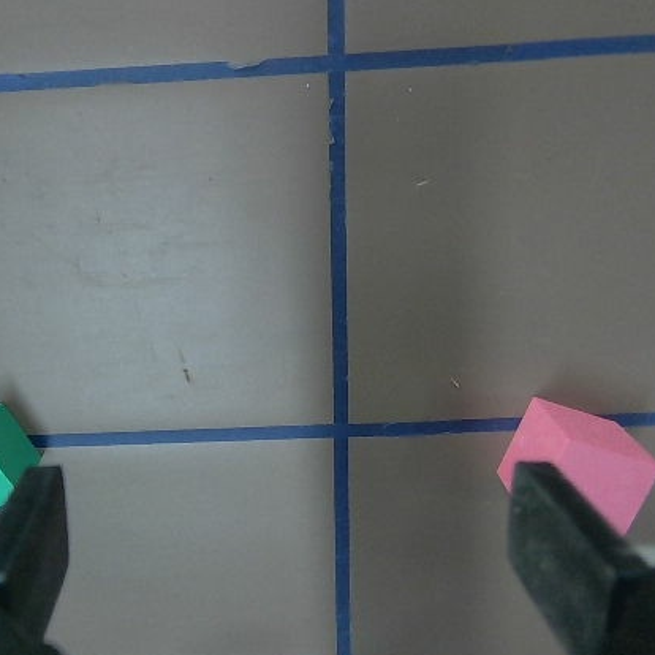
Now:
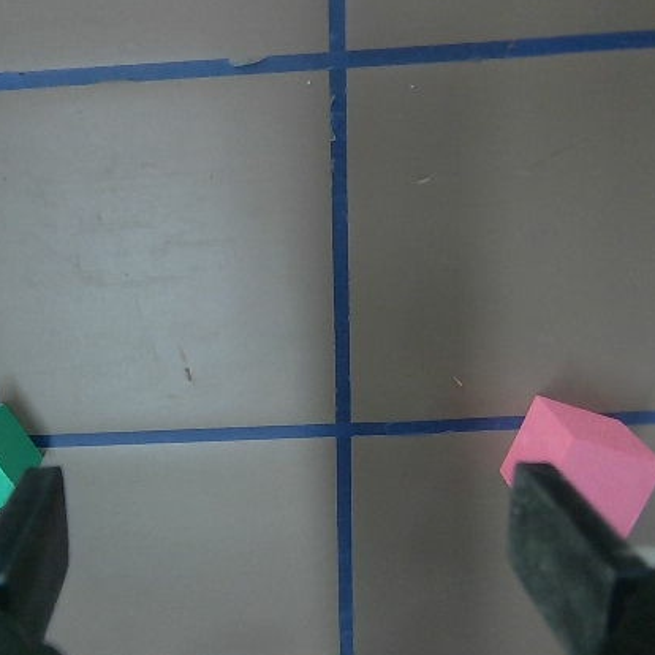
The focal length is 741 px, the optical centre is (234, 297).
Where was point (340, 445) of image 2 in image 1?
[337, 446]
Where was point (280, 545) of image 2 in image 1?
[278, 545]
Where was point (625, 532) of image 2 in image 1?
[623, 531]
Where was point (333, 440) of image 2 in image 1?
[330, 441]
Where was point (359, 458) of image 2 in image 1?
[356, 458]
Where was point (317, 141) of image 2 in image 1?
[316, 143]
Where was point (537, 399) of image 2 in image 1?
[534, 400]
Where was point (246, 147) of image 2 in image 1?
[245, 149]
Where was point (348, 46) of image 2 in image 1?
[347, 49]
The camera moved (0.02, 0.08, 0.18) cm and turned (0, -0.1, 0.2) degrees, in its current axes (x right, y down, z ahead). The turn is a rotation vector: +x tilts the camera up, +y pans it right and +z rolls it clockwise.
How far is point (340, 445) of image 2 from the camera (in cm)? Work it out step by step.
In image 1: (337, 446)
Lens distortion: small
Without the rotation = (337, 446) rotated by (0, 0.1, -0.2) degrees = (339, 446)
Parallax in x = 339 - 340 = -1 px, too small to triangulate
Depth ≈ 50.1 cm
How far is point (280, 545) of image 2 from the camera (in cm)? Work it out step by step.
In image 1: (278, 545)
Lens distortion: small
Without the rotation = (278, 545) rotated by (0, 0.1, -0.2) degrees = (280, 545)
Parallax in x = 280 - 280 = 0 px, too small to triangulate
Depth ≈ 52.4 cm
